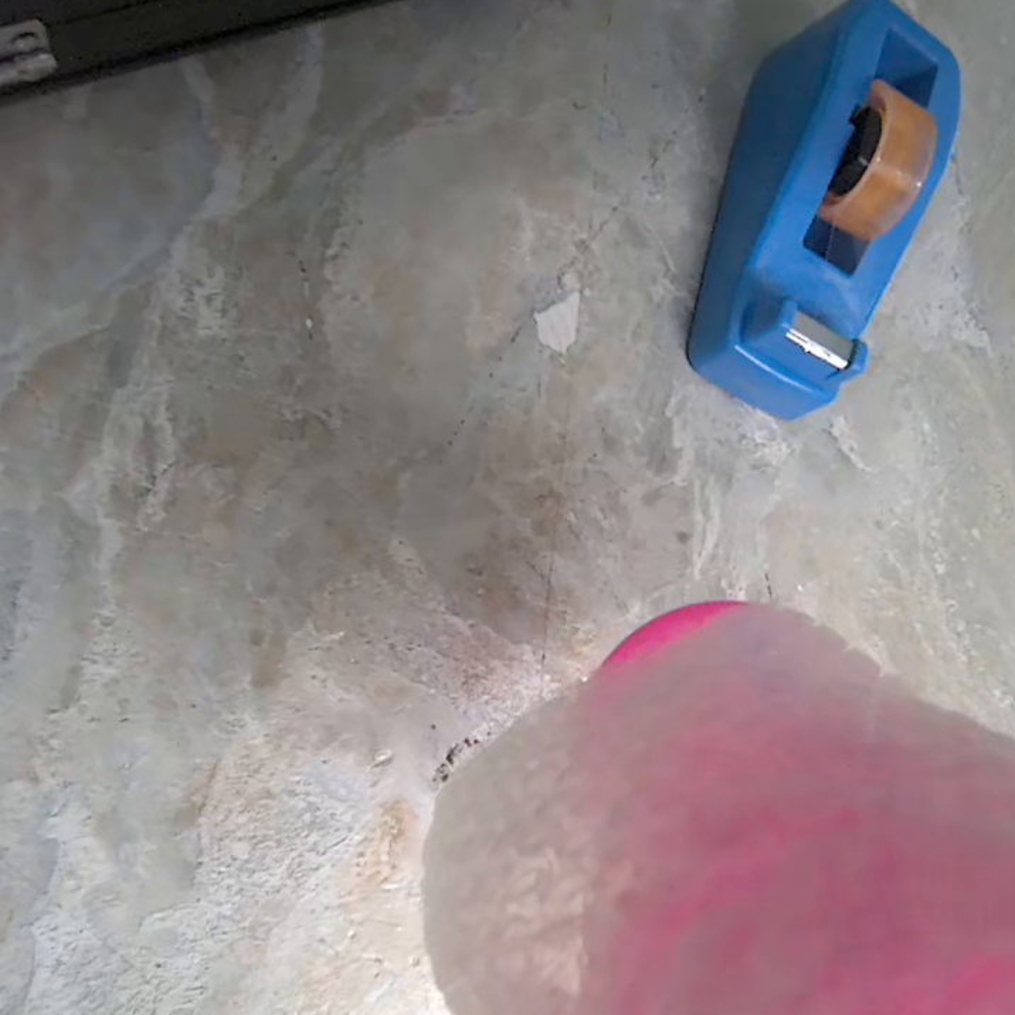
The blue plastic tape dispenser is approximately 6.6 centimeters in width.
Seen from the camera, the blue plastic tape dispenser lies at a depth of 30.0 centimeters.
